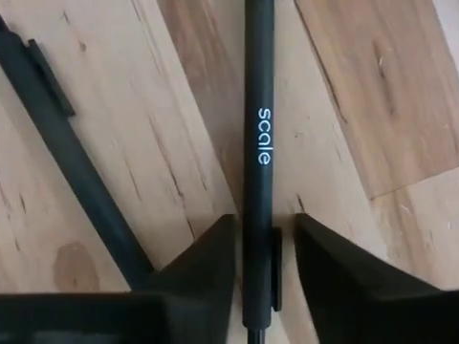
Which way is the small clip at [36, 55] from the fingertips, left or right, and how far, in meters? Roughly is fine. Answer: 0.06 m to the left to line up with the small clip at [36, 55].
